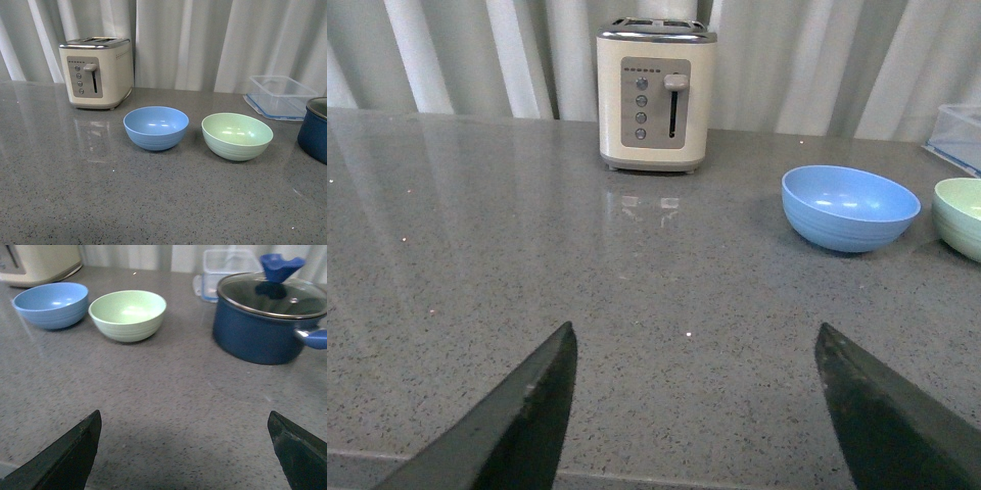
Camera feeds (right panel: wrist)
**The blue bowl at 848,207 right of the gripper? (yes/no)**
yes

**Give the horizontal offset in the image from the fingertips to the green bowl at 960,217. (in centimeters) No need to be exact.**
Around 29 cm to the right.

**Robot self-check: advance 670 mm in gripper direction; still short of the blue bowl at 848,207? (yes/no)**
no

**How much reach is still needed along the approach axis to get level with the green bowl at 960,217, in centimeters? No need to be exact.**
Close to 27 cm.

